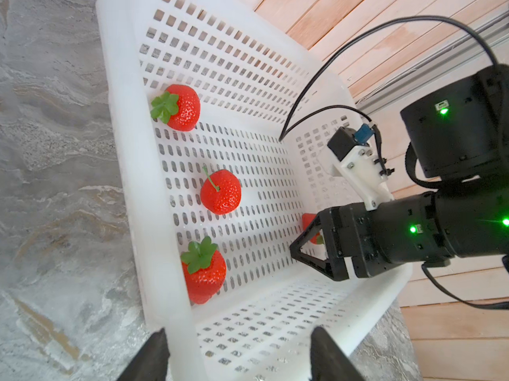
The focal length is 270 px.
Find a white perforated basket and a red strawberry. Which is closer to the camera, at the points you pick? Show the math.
White perforated basket: at (178, 33), depth ≈ 20.8 cm
Red strawberry: at (220, 191), depth ≈ 23.8 cm
Compare the depths: 20.8 < 23.8
Closer: white perforated basket
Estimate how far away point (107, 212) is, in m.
0.200
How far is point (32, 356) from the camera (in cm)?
14.8
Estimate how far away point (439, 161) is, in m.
0.193
